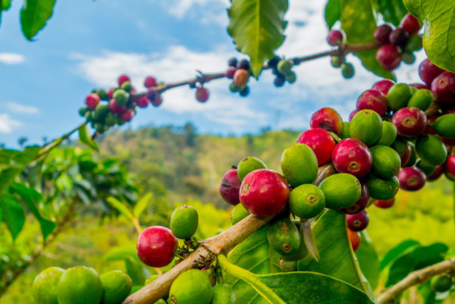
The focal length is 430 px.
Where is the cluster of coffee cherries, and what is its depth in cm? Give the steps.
Position in the image: (119, 104)
Edges: (81, 115), (158, 85)
Apparent size = √((158 − 81)² + (115 − 85)²) = 83 px
Actual size ≈ 6.1 cm
Depth = focal length × actual size ÷ apparent size = 430 × 6.1 ÷ 83 = 31.6 cm
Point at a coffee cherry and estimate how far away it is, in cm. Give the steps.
Position in the image: (264, 192)
Edges: (239, 194), (289, 191)
Apparent size = √((289 − 239)² + (194 − 191)²) = 50 px
Actual size ≈ 1.5 cm
Depth = focal length × actual size ÷ apparent size = 430 × 1.5 ÷ 50 = 12.9 cm
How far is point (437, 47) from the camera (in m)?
0.133
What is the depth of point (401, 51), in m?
0.234
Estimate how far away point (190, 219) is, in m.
0.131
